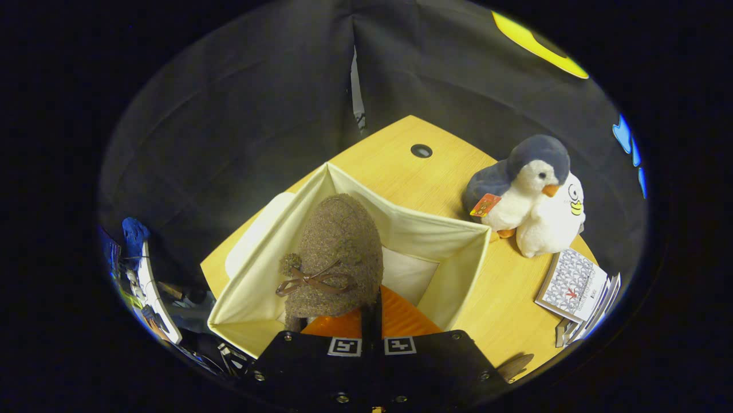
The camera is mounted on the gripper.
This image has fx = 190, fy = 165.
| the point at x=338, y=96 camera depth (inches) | 25 |
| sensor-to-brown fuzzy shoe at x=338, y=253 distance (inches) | 5 |
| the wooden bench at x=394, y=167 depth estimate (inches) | 17 |
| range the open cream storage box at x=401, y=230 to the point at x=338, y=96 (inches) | 30 |
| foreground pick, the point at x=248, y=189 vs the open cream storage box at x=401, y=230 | open cream storage box at x=401, y=230 |
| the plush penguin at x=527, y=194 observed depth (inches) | 8 |
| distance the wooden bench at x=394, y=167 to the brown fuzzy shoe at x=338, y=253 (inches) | 14 |
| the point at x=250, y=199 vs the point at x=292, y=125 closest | point at x=292, y=125 |
